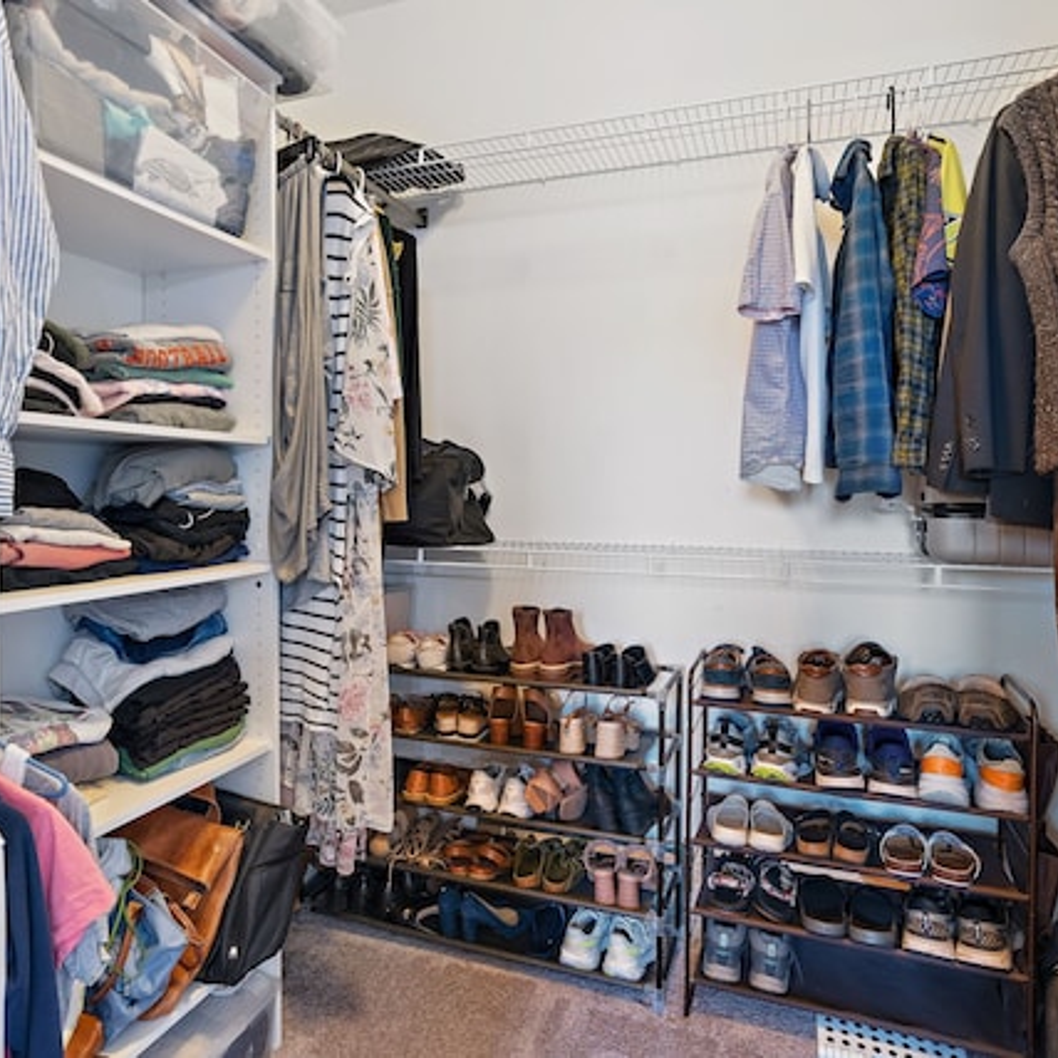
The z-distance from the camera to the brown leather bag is 1.39 meters.
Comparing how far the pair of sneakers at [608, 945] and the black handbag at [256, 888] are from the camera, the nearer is the black handbag.
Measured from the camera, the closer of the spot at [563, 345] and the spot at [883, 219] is the spot at [883, 219].
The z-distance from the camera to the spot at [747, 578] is 1.91 meters.
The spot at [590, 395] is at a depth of 2.03 meters.
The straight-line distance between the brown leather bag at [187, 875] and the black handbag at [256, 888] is 0.11 meters.
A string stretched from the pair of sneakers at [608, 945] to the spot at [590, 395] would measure 1.17 meters.
